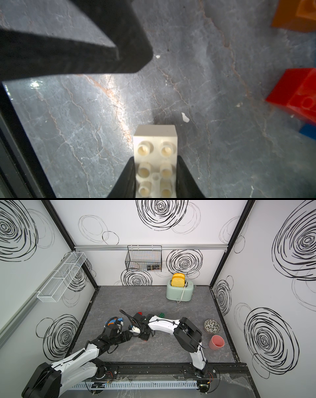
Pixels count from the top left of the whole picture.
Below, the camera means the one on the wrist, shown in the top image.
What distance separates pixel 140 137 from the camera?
7.8 cm

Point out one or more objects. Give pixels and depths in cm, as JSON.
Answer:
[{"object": "white lego brick", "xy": [155, 150], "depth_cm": 7.8}]

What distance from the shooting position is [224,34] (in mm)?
99

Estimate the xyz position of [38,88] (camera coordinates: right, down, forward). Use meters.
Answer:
(-0.127, -0.010, 0.120)

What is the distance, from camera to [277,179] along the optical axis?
12.4cm

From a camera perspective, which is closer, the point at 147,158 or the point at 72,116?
the point at 147,158

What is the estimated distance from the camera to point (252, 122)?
113 mm

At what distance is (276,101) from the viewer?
98mm

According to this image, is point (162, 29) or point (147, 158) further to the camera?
point (162, 29)

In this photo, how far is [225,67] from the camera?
10.4cm

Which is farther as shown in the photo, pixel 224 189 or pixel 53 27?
pixel 224 189

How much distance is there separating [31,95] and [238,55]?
0.22m

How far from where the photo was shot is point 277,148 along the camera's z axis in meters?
0.12

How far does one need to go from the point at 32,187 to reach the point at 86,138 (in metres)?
0.11

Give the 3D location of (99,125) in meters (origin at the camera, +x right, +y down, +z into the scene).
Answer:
(-0.062, 0.028, 0.124)

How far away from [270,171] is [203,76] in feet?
0.41

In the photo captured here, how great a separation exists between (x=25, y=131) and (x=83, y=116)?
78 mm

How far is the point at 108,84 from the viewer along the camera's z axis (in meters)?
0.12
